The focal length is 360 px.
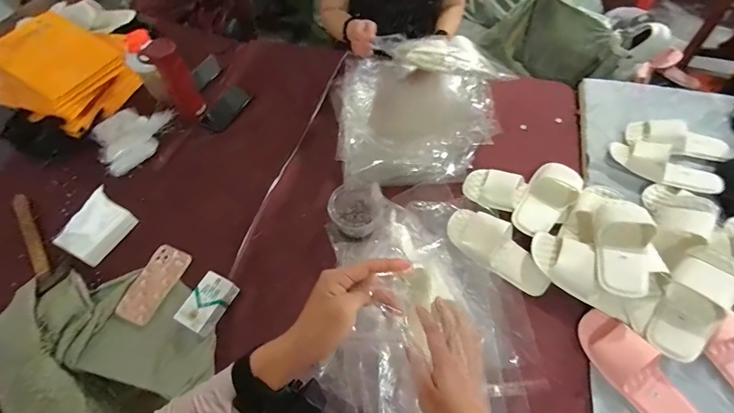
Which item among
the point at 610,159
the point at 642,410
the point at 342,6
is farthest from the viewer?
the point at 342,6

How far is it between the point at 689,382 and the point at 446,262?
1.495ft

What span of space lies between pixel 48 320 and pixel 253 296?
37.6 centimetres

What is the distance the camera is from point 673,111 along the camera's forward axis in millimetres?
914

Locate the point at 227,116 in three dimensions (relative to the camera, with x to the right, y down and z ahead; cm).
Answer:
(-37.4, -24.0, 96.8)

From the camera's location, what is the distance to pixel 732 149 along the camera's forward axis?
876 millimetres

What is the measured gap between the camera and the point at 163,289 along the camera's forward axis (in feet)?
2.408

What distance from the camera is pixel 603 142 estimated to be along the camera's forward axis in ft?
2.914

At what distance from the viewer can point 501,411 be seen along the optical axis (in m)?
0.618

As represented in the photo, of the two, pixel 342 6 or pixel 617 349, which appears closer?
pixel 617 349

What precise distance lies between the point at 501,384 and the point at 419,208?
14.86 inches

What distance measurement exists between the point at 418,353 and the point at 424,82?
0.831 m

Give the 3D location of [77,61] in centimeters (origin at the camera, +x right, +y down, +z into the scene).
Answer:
(-72.3, -36.0, 90.1)

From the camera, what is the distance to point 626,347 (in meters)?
0.632

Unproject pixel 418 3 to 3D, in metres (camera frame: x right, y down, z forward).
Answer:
(0.153, -0.599, 1.069)

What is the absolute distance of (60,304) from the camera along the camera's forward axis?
0.696 metres

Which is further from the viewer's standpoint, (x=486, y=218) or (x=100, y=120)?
(x=100, y=120)

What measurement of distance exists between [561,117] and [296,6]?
1.734 metres

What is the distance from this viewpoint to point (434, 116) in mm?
1016

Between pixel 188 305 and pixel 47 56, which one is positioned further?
pixel 47 56

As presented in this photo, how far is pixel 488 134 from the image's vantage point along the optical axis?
82.2 centimetres

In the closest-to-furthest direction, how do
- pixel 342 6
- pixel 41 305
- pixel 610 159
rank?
pixel 41 305
pixel 610 159
pixel 342 6

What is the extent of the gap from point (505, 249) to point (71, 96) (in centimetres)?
109.9
